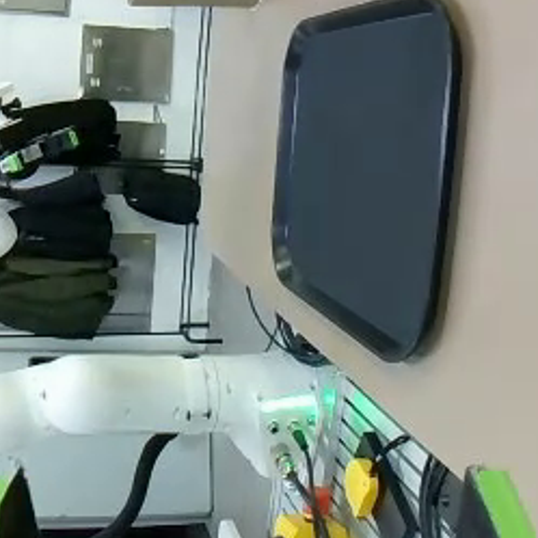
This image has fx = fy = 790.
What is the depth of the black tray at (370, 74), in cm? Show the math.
Real size ≈ 26.7 cm
Edges: (351, 333), (379, 1)
Apparent size = √((379 − 351)² + (333 − 1)²) = 333 px
Distance from the camera = focal length × real size / apparent size = 790 × 26.7 / 333 = 63.3 cm
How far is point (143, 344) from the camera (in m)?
4.681
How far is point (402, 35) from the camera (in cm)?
56.3
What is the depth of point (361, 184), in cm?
64.0
